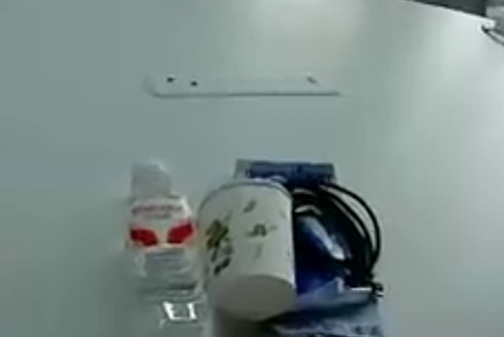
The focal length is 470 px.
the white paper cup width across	5.9 centimetres
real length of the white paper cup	9.6 centimetres
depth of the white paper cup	31.4 centimetres
